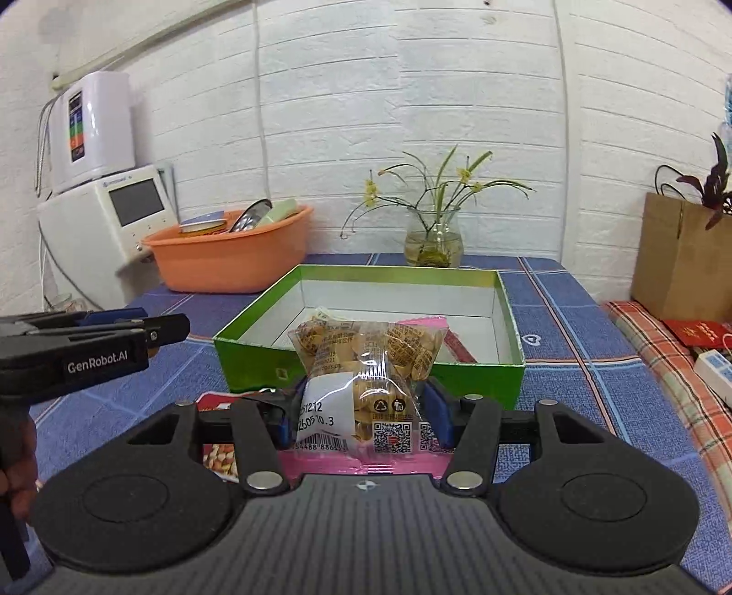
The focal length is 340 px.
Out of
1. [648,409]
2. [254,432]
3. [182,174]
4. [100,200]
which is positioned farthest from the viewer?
[182,174]

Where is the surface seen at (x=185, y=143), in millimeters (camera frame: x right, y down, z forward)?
(-470, -398, 722)

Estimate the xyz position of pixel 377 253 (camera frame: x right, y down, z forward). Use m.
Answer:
(0.020, -0.099, 0.749)

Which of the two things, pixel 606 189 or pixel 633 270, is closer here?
pixel 606 189

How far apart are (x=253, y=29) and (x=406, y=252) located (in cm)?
63.4

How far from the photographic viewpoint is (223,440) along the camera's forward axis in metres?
0.08

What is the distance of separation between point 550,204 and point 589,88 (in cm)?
28.1

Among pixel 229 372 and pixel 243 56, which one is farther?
pixel 243 56

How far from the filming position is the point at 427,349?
13.2 cm

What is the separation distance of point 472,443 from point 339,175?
696mm

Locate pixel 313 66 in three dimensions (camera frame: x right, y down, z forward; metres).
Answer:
(-0.118, -0.494, 0.599)

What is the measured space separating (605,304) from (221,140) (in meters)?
0.98

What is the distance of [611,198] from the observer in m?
0.58

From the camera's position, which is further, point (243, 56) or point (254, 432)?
point (243, 56)

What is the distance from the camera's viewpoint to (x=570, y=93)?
50.7 centimetres

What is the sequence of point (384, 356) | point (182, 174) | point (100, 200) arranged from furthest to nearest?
point (182, 174) → point (100, 200) → point (384, 356)

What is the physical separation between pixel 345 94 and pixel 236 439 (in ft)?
2.33

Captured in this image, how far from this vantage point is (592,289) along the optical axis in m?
0.67

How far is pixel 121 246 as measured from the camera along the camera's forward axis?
61.3 centimetres

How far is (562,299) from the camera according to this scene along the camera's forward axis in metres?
0.48

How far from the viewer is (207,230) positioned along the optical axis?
613mm

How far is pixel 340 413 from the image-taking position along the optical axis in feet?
0.35

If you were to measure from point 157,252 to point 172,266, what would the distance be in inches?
1.75
